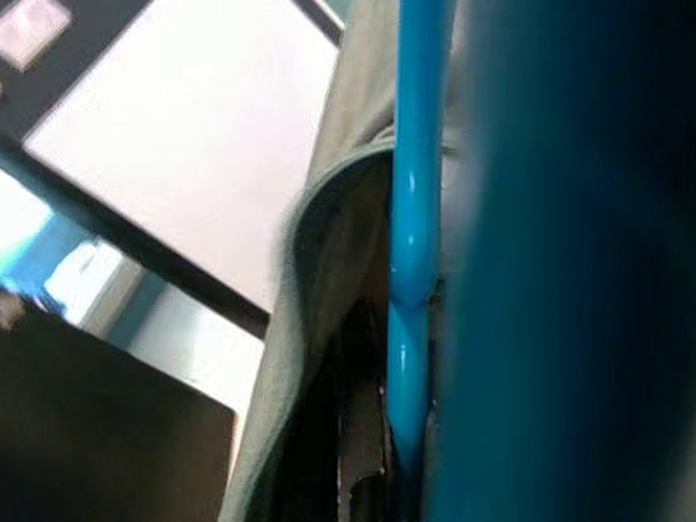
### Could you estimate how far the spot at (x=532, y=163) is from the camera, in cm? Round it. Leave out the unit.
13

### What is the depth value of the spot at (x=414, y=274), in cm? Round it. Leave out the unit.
7

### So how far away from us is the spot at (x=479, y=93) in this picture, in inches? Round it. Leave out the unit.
5

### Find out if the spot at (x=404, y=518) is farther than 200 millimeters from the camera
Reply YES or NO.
NO

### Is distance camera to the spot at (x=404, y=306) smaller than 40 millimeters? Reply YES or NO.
NO

